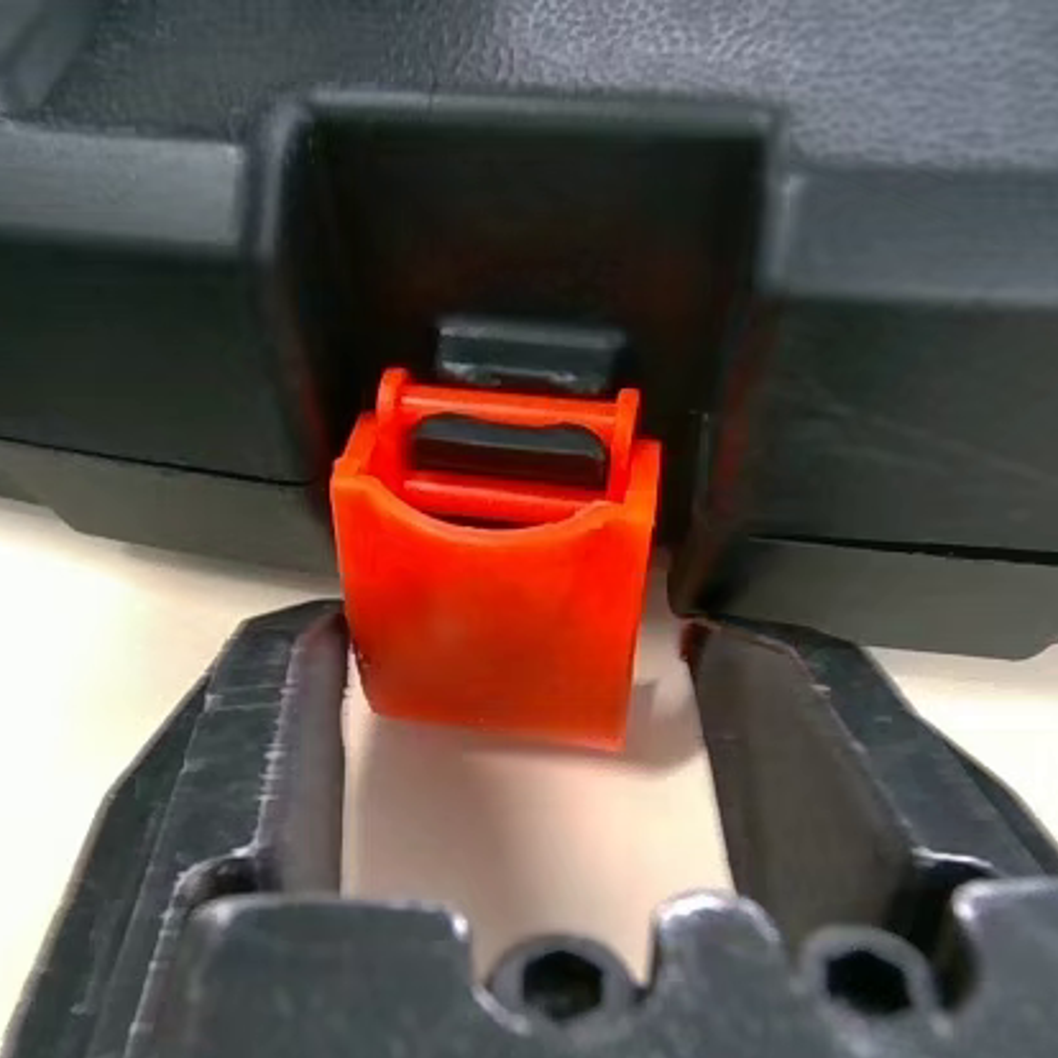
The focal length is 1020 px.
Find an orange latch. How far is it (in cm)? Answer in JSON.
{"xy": [494, 512], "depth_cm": 8.6}
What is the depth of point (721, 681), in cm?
9.8
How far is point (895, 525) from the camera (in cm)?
8.2
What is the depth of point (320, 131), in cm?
6.9
